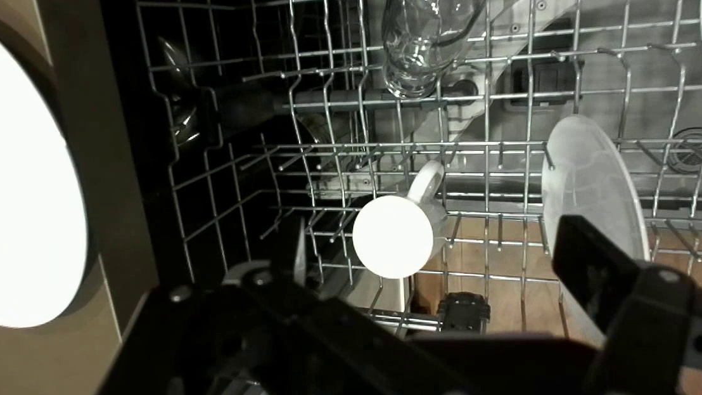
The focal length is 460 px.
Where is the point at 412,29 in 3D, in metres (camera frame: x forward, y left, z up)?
(0.361, -0.048, 0.131)

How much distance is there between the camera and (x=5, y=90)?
24.5 centimetres

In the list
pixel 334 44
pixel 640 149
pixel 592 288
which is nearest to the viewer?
pixel 592 288

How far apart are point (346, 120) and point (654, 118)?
12.30 inches

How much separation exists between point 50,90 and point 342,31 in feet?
1.130

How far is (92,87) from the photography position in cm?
26.4

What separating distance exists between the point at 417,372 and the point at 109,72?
0.272 m

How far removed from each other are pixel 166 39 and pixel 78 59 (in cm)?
21.4

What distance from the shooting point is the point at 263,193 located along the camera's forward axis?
0.617 meters

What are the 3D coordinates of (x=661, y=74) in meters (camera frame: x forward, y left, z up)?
(0.442, -0.295, 0.117)

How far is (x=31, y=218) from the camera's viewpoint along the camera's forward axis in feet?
0.898

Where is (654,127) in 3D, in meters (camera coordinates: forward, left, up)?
(0.451, -0.293, 0.068)

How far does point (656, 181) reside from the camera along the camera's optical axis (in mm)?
472

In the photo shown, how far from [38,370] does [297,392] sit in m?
0.323

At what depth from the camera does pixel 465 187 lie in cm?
54.7

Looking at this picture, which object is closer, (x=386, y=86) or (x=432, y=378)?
(x=432, y=378)

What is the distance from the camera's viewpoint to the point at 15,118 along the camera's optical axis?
25.1 centimetres

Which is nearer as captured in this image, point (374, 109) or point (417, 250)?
point (417, 250)

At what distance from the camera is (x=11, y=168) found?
0.266 meters

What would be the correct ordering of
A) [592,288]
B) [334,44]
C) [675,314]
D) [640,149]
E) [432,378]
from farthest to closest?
[334,44] > [640,149] > [592,288] > [675,314] > [432,378]

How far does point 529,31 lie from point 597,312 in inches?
15.86

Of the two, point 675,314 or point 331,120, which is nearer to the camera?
point 675,314

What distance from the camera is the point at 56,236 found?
0.271 m
